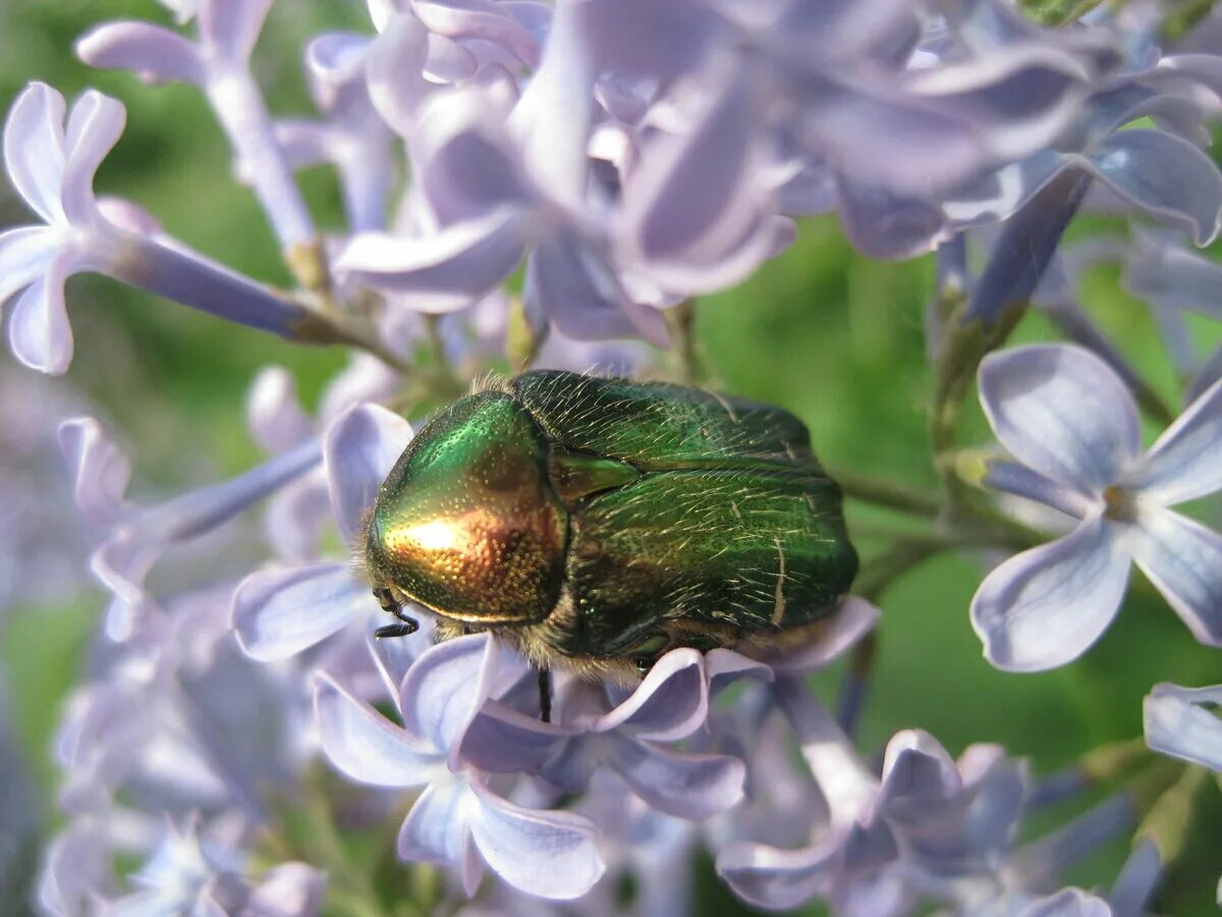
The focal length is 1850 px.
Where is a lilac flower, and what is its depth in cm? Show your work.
Location: (454, 780)
Endpoints: (328, 678), (569, 898)
Apparent size = sqrt((569 - 328)**2 + (898 - 678)**2) = 326 px
Real size ~ 1.1 cm
Distance = focal length * real size / apparent size = 1850 * 1.1 / 326 = 6.2 cm
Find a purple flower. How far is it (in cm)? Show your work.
Location: (872, 813)
Endpoints: (720, 852), (1010, 778)
Apparent size = sqrt((1010 - 720)**2 + (852 - 778)**2) = 299 px
Real size ~ 1.1 cm
Distance = focal length * real size / apparent size = 1850 * 1.1 / 299 = 6.8 cm
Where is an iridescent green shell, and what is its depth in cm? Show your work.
Location: (611, 519)
Endpoints: (377, 507), (845, 533)
Apparent size = sqrt((845 - 377)**2 + (533 - 507)**2) = 469 px
Real size ~ 1.6 cm
Distance = focal length * real size / apparent size = 1850 * 1.6 / 469 = 6.3 cm
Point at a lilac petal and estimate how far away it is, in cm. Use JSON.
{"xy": [701, 198], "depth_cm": 4.8}
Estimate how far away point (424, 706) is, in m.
0.063
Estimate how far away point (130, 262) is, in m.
0.069
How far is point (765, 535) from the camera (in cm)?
6.4
